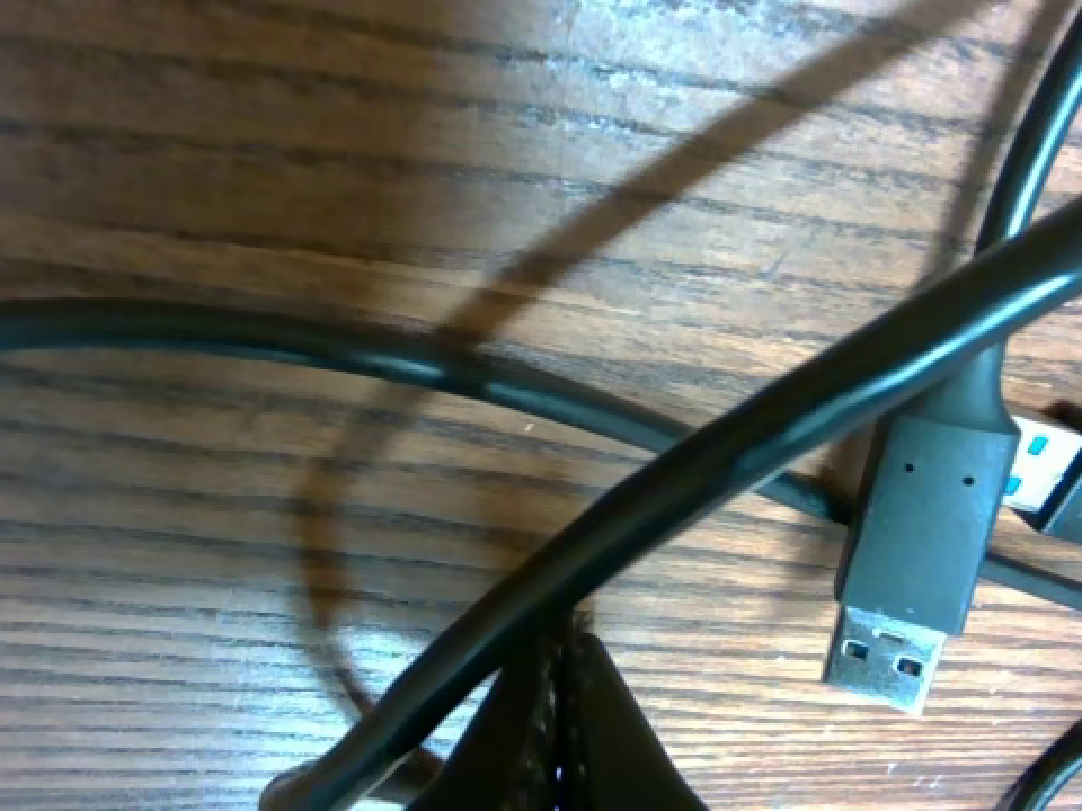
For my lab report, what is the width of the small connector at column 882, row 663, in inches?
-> 0.5 in
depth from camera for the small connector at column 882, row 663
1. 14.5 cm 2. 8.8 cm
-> 2
